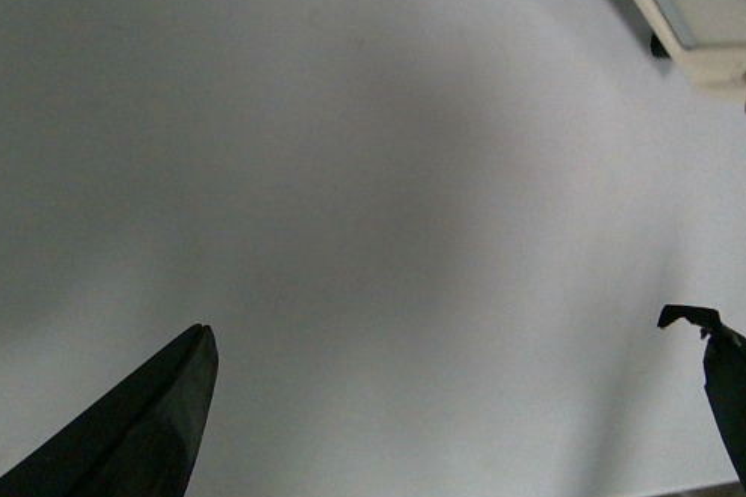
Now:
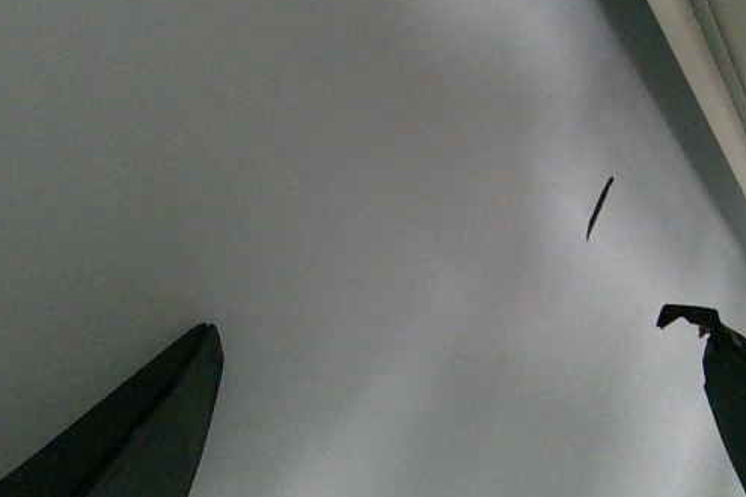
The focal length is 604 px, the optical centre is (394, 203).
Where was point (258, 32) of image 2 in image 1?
out of view
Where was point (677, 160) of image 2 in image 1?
out of view
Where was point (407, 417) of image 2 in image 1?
[271, 68]
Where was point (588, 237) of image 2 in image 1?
out of view
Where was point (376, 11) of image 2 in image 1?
out of view
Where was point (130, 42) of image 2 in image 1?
out of view
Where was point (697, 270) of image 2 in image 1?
[565, 13]
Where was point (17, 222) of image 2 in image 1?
out of view
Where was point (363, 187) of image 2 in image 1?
out of view
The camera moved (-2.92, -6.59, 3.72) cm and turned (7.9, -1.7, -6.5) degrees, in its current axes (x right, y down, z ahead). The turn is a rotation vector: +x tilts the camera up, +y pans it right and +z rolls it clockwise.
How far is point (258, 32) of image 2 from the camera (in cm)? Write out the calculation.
Match in image 1: out of view, so can't triangulate
Depth by eye ≈ 10.2 cm
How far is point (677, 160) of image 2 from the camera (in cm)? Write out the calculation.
Match in image 1: out of view, so can't triangulate
Depth by eye ≈ 21.8 cm
